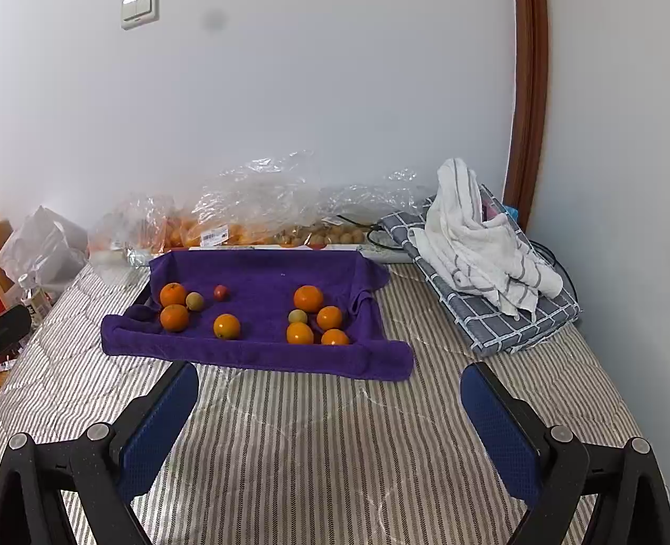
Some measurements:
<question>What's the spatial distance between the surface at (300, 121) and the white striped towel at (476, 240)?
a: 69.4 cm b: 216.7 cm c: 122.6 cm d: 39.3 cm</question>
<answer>d: 39.3 cm</answer>
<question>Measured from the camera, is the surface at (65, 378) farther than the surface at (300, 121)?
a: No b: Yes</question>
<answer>a: No</answer>
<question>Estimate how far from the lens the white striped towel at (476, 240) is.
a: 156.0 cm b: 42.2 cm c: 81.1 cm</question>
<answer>b: 42.2 cm</answer>
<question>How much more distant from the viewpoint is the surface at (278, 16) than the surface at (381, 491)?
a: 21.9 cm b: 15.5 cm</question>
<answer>a: 21.9 cm</answer>
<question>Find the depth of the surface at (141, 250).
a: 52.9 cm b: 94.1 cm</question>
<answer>a: 52.9 cm</answer>
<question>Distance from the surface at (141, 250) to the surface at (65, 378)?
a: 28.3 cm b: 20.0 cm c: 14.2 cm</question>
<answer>a: 28.3 cm</answer>
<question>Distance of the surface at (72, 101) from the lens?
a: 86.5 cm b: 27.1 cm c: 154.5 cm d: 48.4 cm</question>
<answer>d: 48.4 cm</answer>
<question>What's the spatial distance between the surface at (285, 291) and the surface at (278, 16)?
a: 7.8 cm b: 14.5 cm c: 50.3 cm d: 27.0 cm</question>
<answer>c: 50.3 cm</answer>
